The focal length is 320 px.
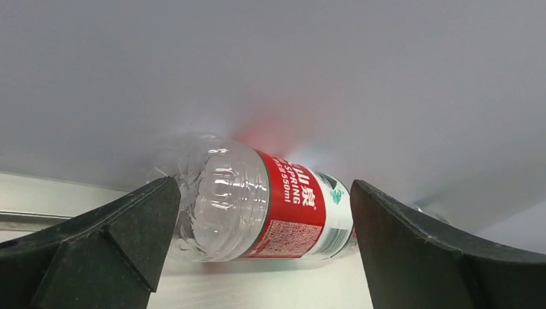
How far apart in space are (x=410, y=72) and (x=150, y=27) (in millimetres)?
151

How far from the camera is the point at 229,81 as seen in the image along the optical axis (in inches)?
5.98

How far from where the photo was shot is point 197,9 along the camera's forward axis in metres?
0.12

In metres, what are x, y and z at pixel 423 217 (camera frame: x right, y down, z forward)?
(0.045, 0.018, 0.095)

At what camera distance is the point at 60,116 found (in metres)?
0.13

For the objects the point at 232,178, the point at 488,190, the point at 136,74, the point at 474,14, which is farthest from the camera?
the point at 488,190

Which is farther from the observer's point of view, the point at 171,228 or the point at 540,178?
the point at 540,178

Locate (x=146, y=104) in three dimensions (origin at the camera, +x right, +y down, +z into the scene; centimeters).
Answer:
(-5.7, -2.3, 14.5)

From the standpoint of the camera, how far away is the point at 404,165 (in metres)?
0.31

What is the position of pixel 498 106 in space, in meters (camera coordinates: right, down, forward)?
(0.196, -0.042, 0.277)

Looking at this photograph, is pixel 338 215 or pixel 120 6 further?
pixel 338 215

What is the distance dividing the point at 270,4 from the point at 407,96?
12.8 centimetres

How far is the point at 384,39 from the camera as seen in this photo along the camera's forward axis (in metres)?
0.17

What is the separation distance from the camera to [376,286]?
0.11 meters

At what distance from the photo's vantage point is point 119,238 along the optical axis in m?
0.10

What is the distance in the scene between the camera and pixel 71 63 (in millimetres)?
118

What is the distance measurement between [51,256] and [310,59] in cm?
13.2

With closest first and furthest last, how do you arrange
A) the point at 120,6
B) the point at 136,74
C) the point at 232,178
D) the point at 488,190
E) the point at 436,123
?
the point at 120,6 < the point at 136,74 < the point at 232,178 < the point at 436,123 < the point at 488,190

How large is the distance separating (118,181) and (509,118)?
1.121 ft

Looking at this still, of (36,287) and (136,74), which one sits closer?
(36,287)

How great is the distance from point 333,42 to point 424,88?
95 millimetres

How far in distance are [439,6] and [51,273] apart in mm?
190

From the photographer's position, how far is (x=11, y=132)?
12.9cm
